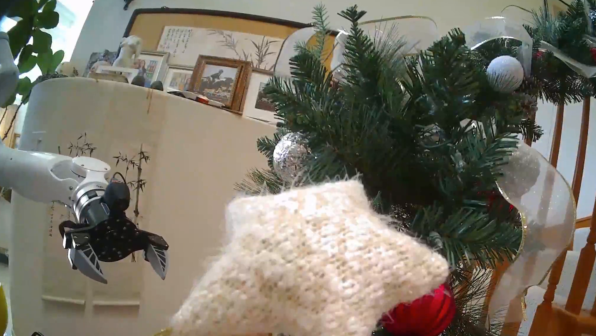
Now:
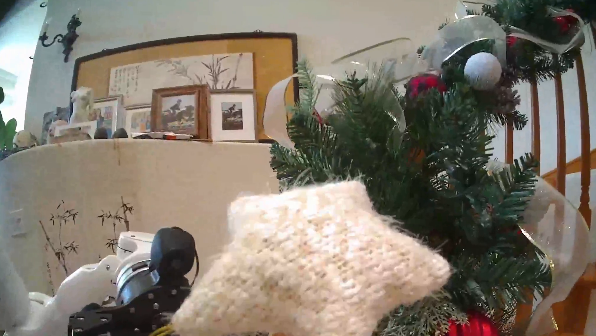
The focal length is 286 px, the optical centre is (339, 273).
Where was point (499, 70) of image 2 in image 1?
[521, 76]
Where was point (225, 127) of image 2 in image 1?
[258, 106]
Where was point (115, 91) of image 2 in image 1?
[163, 48]
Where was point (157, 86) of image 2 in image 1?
[203, 53]
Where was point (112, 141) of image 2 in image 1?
[146, 90]
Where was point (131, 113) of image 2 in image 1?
[173, 72]
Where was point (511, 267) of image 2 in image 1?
[480, 225]
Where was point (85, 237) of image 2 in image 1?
hidden
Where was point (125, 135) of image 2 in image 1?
[160, 88]
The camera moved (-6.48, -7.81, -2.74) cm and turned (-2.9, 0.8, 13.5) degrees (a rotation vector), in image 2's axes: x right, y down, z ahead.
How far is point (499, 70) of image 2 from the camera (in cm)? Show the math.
In image 1: (521, 76)
Lens distortion: too large to triangulate
Depth by eye ≈ 46.4 cm
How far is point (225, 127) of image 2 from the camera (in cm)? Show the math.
In image 1: (258, 106)
Lens distortion: too large to triangulate
Depth by eye ≈ 154.9 cm
